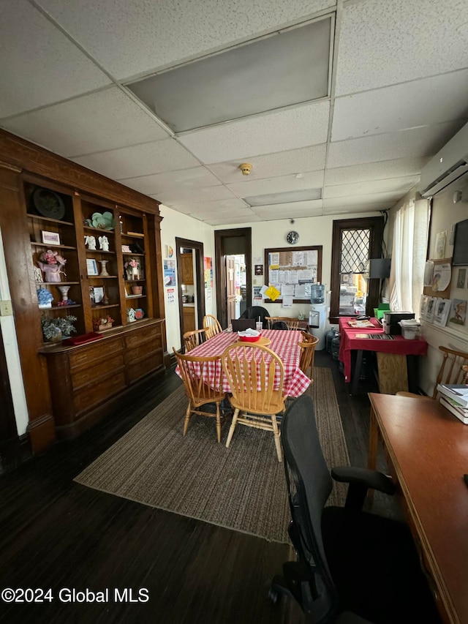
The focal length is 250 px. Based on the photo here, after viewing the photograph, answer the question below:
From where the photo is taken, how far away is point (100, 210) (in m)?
2.98

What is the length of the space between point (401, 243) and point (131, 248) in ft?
11.8

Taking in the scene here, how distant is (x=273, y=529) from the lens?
1397mm

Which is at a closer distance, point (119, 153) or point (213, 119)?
point (213, 119)

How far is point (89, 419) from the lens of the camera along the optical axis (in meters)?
2.41

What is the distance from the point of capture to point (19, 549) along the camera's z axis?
4.41ft

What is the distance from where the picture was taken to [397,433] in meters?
1.14

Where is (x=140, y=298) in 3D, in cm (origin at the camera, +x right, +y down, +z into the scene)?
(-138, -20, 365)

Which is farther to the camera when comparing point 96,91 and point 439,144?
point 439,144

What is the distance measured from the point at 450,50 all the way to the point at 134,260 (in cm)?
329

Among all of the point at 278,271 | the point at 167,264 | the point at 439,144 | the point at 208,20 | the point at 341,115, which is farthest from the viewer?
the point at 278,271

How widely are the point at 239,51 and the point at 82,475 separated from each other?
2763 mm

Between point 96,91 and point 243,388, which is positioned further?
point 243,388

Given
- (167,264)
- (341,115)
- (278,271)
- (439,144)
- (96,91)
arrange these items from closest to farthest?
(96,91) < (341,115) < (439,144) < (167,264) < (278,271)

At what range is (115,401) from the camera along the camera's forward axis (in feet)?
9.01

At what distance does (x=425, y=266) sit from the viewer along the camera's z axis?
8.64 ft

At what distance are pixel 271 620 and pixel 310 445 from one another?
32.9 inches

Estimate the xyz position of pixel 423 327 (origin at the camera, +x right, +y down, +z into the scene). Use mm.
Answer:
(2031, 164, 2637)

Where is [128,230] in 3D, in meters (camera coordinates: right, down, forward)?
(-1.48, -1.14, 3.45)

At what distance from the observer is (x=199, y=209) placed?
3.94 m

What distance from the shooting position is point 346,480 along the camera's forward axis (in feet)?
3.37

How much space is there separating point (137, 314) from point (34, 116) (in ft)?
7.40

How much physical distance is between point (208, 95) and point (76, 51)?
0.66 meters
